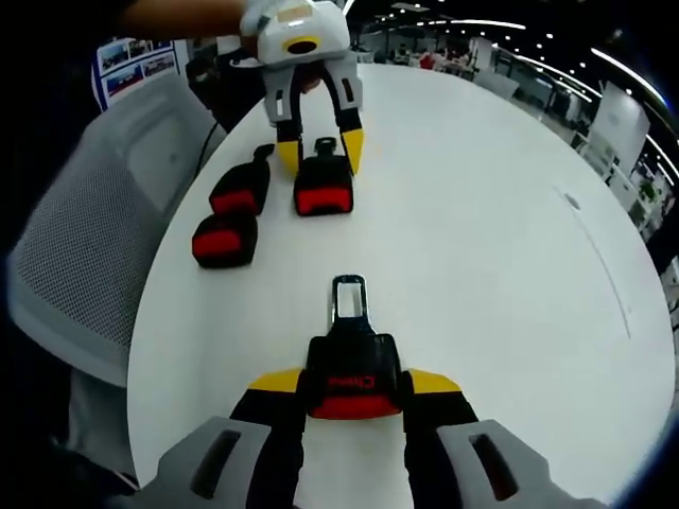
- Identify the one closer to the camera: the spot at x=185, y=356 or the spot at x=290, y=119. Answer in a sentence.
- Out of the spot at x=185, y=356 and the spot at x=290, y=119, closest to the camera is the spot at x=185, y=356.
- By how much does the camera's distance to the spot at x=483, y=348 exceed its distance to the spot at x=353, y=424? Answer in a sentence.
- The depth of the spot at x=483, y=348 minus the depth of the spot at x=353, y=424 comes out to 0.023 m.
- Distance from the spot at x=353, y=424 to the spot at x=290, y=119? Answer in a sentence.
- Taking depth into account, the spot at x=290, y=119 and the spot at x=353, y=424 are 0.258 m apart.
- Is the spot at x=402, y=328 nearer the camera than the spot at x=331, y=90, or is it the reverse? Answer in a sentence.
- Out of the spot at x=402, y=328 and the spot at x=331, y=90, closest to the camera is the spot at x=402, y=328.
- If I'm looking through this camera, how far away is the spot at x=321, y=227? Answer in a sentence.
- The spot at x=321, y=227 sits 0.199 m from the camera.
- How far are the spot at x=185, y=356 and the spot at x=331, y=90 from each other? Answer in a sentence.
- A string stretched from the spot at x=185, y=356 to the spot at x=331, y=90 would measure 0.282 m.
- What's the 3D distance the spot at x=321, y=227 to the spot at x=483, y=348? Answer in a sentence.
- The spot at x=321, y=227 and the spot at x=483, y=348 sit about 0.167 m from each other.
